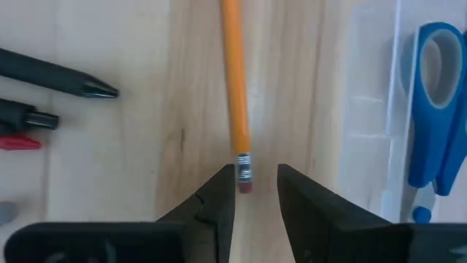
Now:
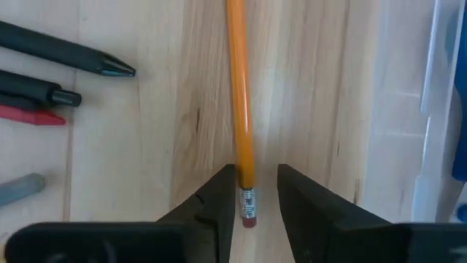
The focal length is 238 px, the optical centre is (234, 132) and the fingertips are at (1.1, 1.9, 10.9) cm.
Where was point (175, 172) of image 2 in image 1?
[160, 190]
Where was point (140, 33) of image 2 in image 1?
[123, 53]
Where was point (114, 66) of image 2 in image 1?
[96, 87]
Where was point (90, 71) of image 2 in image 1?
[69, 92]
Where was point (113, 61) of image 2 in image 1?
[95, 83]
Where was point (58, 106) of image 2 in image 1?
[32, 129]
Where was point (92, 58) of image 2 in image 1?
[72, 80]
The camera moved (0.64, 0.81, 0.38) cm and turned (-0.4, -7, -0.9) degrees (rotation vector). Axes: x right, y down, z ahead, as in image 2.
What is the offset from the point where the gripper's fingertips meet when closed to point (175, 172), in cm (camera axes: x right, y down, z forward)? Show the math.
In image 1: (160, 190)
Lens distortion: small
Corrected for the turn = (160, 190) rotated by (0.4, 7, 0.9) degrees = (190, 186)
Parallax in x = 190 - 175 = 15 px
Pixels from centre = 190 - 234 = -44 px
Depth = (focal length × move right - pixels from centre × move ahead) / parallax = (238 × 0.64 - (-44) × 0.38) / 15 = (152.32 - (-16.72)) / 15 = 169.04 / 15 = 11.3 cm
Right of the camera = (x - centre x) × depth / focal length = (175 - 234) × 11.3 / 238 = -2.8 cm
Down from the camera = (y - centre y) × depth / focal length = (172 - 132) × 11.3 / 238 = 1.9 cm
From the fingertips = (right, down, depth) - fingertips = (-2.8, 1.9, 11.3) - (1.1, 1.9, 10.9) = (-3.9, 0.0, 0.4) cm
Would closing now pinch that exact spot? maybe
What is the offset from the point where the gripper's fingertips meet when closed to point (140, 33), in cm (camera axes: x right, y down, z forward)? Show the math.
In image 1: (123, 53)
Lens distortion: small
Corrected for the turn = (123, 53) rotated by (0.4, 7, 0.9) degrees = (158, 53)
Parallax in y = 53 - 33 = 20 px
Pixels from centre = 53 - 132 = -79 px
Depth = (focal length × move down - pixels from centre × move ahead) / parallax = (238 × 0.81 - (-79) × 0.38) / 20 = (192.78 - (-30.02)) / 20 = 222.8 / 20 = 11.1 cm
Right of the camera = (x - centre x) × depth / focal length = (140 - 234) × 11.1 / 238 = -4.4 cm
Down from the camera = (y - centre y) × depth / focal length = (33 - 132) × 11.1 / 238 = -4.6 cm
From the fingertips = (right, down, depth) - fingertips = (-4.4, -4.6, 11.1) - (1.1, 1.9, 10.9) = (-5.5, -6.5, 0.2) cm
Would closing now pinch that exact spot? no
